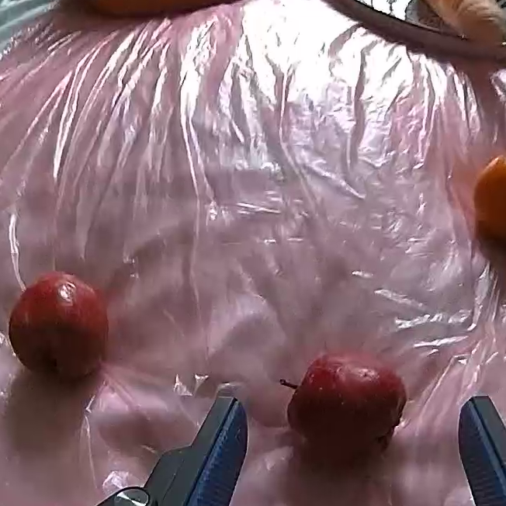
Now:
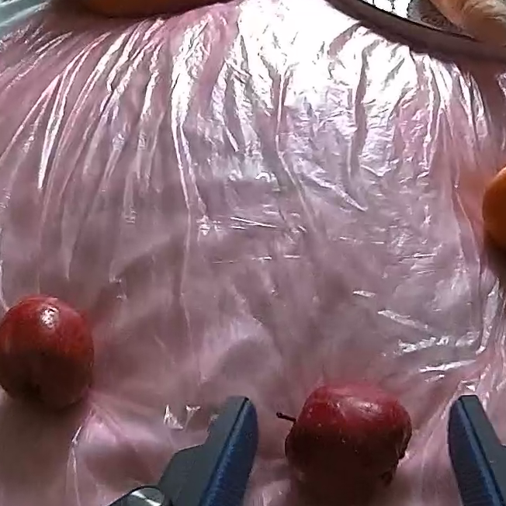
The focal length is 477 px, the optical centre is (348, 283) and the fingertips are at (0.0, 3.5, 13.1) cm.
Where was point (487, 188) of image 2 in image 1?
[479, 179]
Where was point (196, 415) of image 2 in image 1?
[205, 383]
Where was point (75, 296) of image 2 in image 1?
[90, 276]
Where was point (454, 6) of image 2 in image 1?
[449, 8]
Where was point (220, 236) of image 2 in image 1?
[227, 220]
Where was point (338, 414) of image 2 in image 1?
[338, 379]
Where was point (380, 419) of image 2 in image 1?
[377, 384]
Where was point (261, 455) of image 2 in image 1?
[262, 427]
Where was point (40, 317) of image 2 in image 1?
[58, 291]
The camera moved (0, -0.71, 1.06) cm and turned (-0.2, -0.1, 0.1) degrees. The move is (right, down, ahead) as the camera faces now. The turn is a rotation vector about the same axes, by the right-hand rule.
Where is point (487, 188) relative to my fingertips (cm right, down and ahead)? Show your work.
Same point in image 1: (479, 179)
Lens distortion: too large to triangulate
Depth ≈ 17.4 cm
Right of the camera ≈ 5.3 cm
Down from the camera ≈ -3.6 cm
From the fingertips = (right, down, depth) - fingertips = (5.3, -3.6, 17.4) - (0.0, 3.5, 13.1) = (5.3, -7.1, 4.3) cm
Would the fingertips close on that exact spot? no
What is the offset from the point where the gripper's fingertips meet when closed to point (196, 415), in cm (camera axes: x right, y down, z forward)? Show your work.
Same point in image 1: (205, 383)
Lens distortion: too large to triangulate
Depth ≈ 12.5 cm
Right of the camera ≈ -4.2 cm
Down from the camera ≈ 3.7 cm
From the fingertips = (right, down, depth) - fingertips = (-4.2, 3.7, 12.5) - (0.0, 3.5, 13.1) = (-4.2, 0.2, -0.6) cm
Would the fingertips close on that exact spot? maybe
